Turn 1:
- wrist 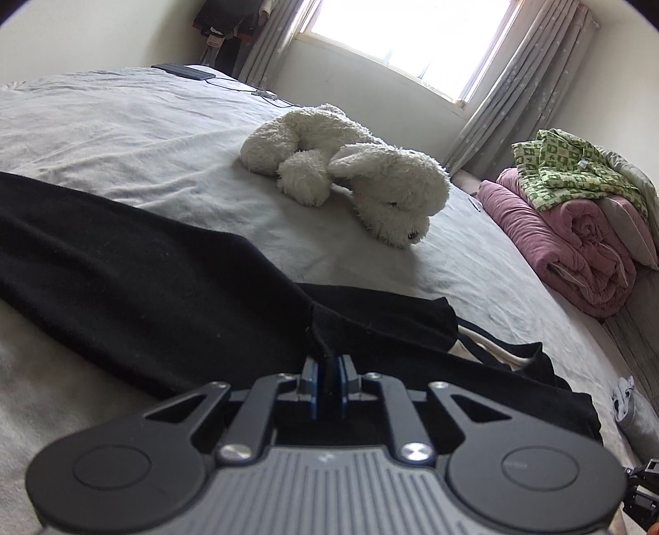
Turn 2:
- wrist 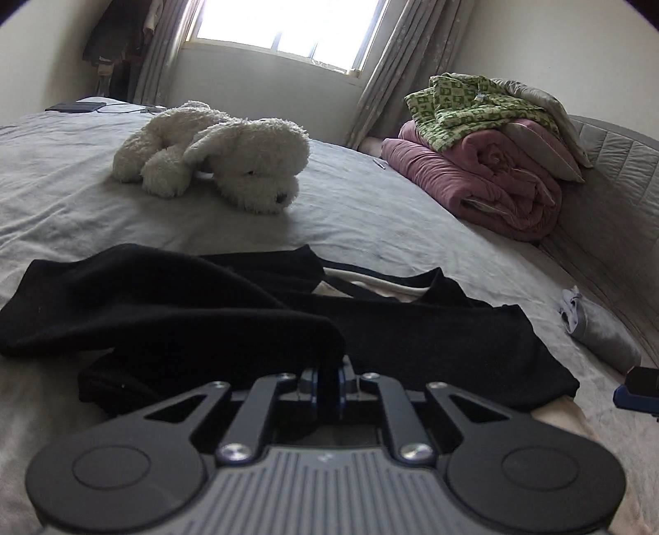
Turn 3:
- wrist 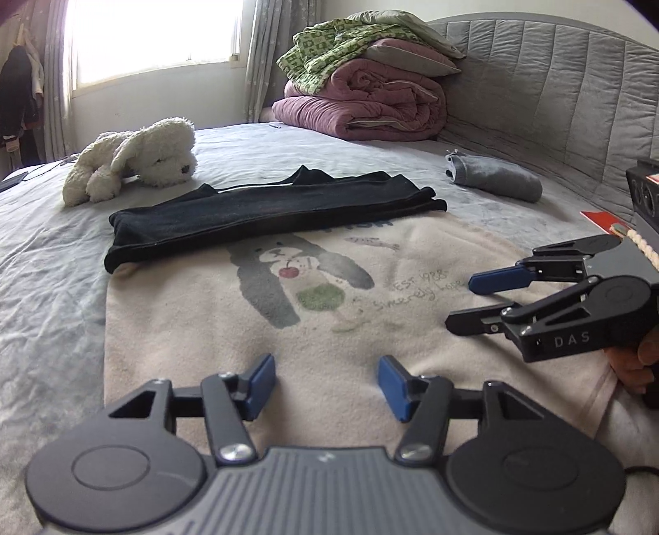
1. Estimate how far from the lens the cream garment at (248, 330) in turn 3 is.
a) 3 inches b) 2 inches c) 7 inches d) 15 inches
c
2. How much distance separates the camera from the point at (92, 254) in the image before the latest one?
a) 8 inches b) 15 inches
a
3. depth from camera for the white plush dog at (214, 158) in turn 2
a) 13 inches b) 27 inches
a
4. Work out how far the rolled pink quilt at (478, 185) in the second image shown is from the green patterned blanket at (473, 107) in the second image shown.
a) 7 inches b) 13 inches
b
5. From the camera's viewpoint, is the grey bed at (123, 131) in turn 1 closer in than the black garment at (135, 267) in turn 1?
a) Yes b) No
b
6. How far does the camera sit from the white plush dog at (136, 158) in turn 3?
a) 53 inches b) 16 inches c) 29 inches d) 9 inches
b
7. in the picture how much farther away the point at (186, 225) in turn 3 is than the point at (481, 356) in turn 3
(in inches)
4 inches.
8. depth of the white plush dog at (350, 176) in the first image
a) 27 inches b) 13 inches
b
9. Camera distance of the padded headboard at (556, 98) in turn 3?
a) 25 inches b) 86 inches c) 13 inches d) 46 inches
a
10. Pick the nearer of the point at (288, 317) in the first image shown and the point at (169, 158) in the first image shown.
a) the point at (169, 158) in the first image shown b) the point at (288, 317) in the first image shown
b
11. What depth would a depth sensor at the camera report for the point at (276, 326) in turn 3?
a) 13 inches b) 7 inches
b
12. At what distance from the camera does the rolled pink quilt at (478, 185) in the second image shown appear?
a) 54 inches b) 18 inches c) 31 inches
c
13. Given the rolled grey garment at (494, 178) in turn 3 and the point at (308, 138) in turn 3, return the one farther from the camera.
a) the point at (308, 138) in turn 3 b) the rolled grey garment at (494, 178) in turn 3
a
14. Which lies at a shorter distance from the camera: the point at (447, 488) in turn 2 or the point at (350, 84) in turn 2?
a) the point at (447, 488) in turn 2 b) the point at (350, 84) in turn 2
a
